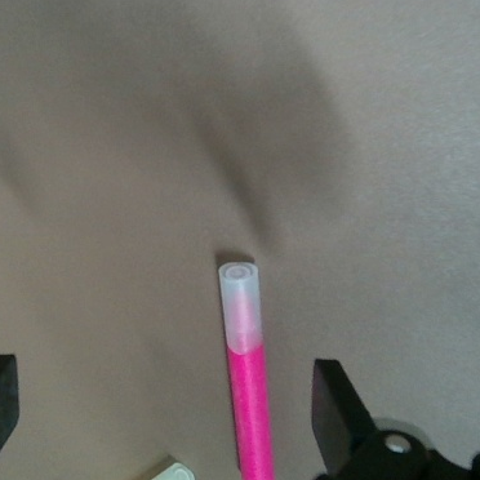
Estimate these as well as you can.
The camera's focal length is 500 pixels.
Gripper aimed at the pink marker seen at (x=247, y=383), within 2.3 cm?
No.
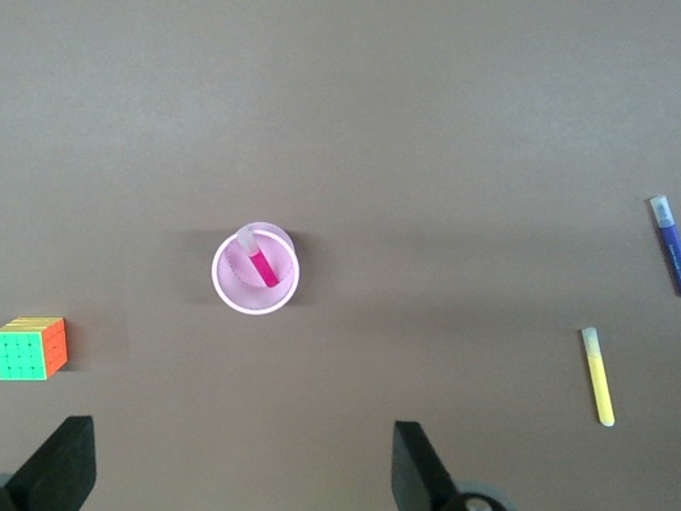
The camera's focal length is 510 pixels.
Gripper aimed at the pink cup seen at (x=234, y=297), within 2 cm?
No.
